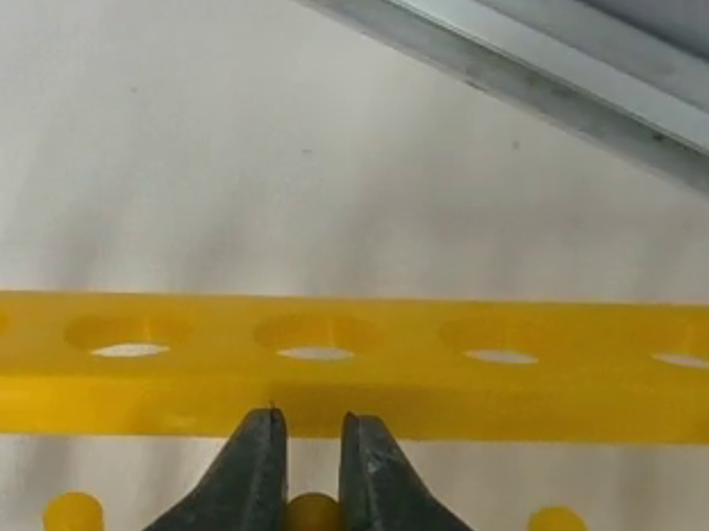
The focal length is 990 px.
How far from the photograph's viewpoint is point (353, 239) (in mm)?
252

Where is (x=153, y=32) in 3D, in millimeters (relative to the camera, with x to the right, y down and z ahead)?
(-52, -60, 256)

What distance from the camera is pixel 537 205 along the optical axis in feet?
0.823

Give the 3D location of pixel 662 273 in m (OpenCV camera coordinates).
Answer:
(0.077, 0.002, 0.249)

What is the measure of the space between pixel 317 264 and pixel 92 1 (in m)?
0.090

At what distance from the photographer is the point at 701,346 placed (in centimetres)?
16.9

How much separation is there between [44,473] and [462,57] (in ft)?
0.506

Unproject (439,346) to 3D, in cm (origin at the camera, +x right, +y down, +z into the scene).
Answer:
(1.4, 1.3, 16.3)

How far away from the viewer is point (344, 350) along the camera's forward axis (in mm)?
171

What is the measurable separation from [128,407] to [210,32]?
0.136m

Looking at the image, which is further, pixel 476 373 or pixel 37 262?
pixel 37 262

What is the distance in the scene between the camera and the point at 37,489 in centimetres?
25.4

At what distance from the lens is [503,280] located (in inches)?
9.87

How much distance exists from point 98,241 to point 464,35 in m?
0.112

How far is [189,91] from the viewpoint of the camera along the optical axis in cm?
25.5

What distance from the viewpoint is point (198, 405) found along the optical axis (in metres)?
0.148

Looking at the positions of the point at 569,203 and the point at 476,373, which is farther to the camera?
the point at 569,203

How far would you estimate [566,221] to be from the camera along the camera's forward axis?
0.821ft
